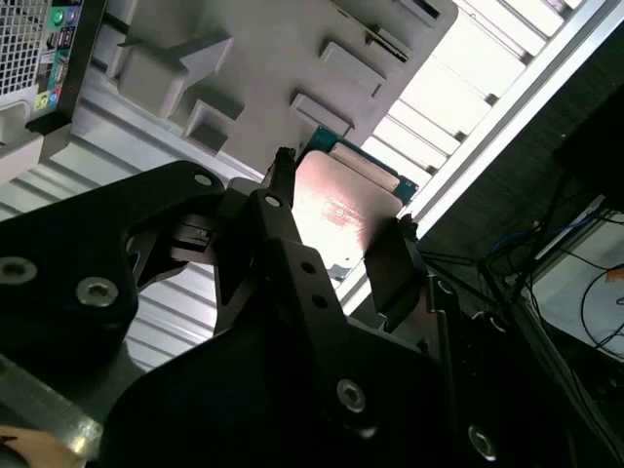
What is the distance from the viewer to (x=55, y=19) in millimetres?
277

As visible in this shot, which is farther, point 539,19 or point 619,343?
point 619,343

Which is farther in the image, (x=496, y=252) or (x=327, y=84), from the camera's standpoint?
(x=496, y=252)

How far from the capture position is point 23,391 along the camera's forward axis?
0.056m

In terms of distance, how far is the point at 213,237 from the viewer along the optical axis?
0.110 meters

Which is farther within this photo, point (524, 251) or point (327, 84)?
point (524, 251)

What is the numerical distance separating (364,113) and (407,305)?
25.3 cm

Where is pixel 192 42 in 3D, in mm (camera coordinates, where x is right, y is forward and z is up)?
(-77, 250, 123)

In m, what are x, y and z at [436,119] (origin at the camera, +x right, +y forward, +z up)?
(0.114, 0.350, 0.102)

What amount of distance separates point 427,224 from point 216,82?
248 millimetres

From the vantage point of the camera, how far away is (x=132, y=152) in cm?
37.8

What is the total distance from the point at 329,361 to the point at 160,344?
51.4cm

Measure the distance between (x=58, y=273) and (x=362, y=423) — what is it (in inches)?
2.15

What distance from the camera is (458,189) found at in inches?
15.06

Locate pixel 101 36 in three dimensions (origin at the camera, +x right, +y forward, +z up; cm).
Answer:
(-17.6, 32.4, 16.6)

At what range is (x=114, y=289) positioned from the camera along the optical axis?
2.58 inches

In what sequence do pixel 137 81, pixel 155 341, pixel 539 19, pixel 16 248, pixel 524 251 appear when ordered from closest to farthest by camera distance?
pixel 16 248 → pixel 137 81 → pixel 539 19 → pixel 155 341 → pixel 524 251

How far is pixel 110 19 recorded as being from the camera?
317 mm

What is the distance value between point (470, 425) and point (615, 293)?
5.357 feet

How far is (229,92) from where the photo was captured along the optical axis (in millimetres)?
337

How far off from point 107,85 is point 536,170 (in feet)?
4.174

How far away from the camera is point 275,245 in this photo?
0.089 m

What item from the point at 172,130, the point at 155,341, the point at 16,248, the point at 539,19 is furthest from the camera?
the point at 155,341
